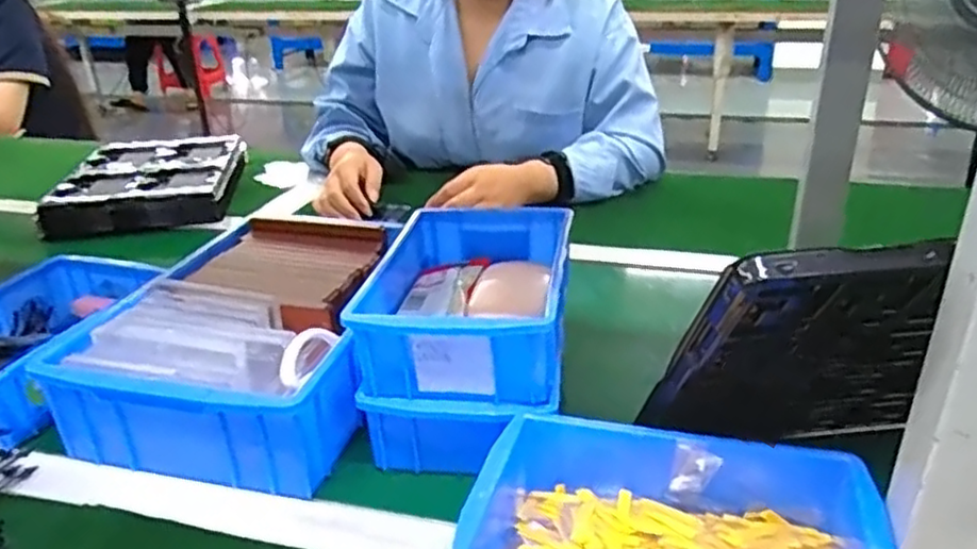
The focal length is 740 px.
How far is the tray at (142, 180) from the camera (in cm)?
103.6
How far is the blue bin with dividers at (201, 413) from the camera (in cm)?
58.3
